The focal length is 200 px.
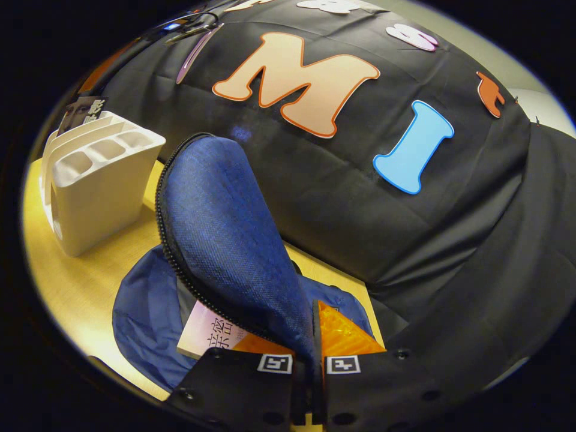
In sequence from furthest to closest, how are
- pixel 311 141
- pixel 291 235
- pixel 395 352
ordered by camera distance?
pixel 291 235 > pixel 311 141 > pixel 395 352

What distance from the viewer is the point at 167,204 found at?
81 mm

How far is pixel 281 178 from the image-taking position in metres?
0.513

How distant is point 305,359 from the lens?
6.7 cm

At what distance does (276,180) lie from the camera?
517 millimetres

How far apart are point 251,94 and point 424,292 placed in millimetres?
1042

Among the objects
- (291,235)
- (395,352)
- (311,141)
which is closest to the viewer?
(395,352)

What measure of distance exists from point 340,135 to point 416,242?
0.459m

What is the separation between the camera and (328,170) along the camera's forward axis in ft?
1.595

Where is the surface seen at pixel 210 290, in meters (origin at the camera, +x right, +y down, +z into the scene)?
(-0.035, 0.036, 0.073)

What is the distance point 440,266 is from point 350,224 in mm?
473

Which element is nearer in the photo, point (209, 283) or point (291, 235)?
point (209, 283)

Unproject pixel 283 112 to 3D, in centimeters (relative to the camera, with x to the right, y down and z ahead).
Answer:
(-2.1, -30.5, 43.6)

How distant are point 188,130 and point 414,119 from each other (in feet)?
2.216

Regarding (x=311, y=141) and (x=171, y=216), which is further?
(x=311, y=141)

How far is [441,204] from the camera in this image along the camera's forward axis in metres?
0.477

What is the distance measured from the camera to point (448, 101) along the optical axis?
0.340m

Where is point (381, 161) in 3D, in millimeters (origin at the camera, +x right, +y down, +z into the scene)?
(244, -169, 451)

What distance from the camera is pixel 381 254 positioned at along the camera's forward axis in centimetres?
56.7

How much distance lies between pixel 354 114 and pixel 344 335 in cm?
51.7

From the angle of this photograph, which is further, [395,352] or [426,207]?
[426,207]

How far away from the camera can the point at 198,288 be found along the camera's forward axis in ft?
0.237

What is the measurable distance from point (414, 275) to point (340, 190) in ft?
1.622
